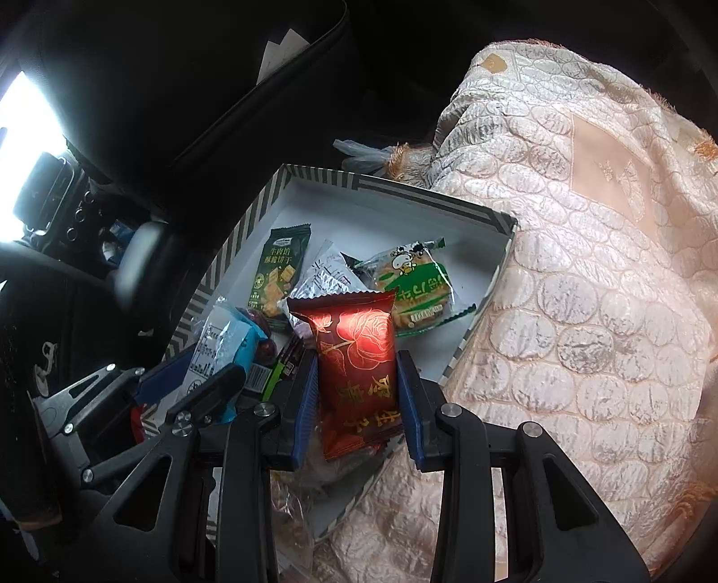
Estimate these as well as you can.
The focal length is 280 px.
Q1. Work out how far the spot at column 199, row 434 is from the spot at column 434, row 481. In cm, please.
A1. 13.3cm

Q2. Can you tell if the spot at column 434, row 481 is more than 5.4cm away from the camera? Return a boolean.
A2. true

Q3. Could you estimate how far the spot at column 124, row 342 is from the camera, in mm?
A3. 311mm

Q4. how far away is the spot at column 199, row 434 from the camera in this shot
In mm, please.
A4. 66mm

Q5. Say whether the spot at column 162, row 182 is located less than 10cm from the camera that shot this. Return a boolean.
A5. false

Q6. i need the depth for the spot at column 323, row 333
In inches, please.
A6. 4.5in

